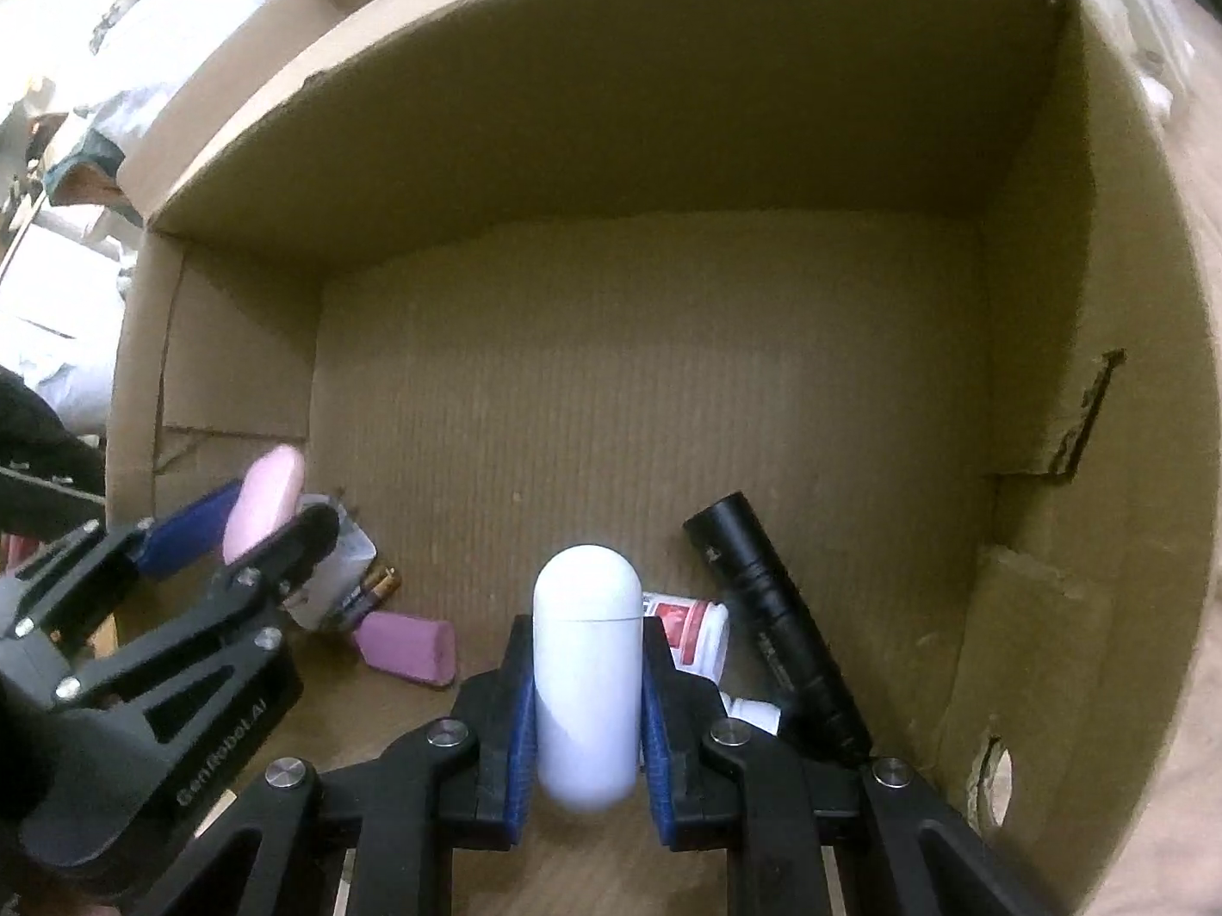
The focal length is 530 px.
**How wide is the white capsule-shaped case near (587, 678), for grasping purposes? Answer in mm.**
20 mm

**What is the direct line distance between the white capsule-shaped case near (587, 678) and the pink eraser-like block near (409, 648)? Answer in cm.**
11.6 cm

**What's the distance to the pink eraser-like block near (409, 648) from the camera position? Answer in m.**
0.185 m

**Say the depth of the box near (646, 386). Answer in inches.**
6.3 in

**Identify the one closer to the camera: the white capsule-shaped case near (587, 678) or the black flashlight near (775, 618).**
the white capsule-shaped case

